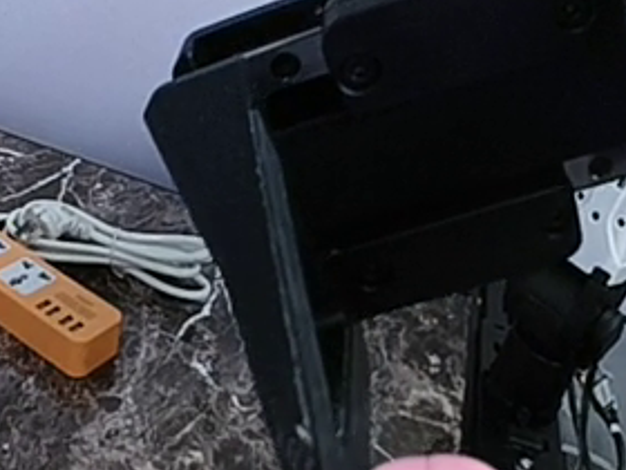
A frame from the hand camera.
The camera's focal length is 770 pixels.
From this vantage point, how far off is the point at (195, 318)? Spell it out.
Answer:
fifty-eight centimetres
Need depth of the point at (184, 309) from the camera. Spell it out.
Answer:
fifty-nine centimetres
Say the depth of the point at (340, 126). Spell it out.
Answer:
fifteen centimetres
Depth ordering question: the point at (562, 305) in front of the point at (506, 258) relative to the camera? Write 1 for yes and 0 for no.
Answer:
0
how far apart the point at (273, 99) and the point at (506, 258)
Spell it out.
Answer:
six centimetres
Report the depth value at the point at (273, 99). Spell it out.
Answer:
fifteen centimetres
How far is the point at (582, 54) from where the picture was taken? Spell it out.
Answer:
thirteen centimetres
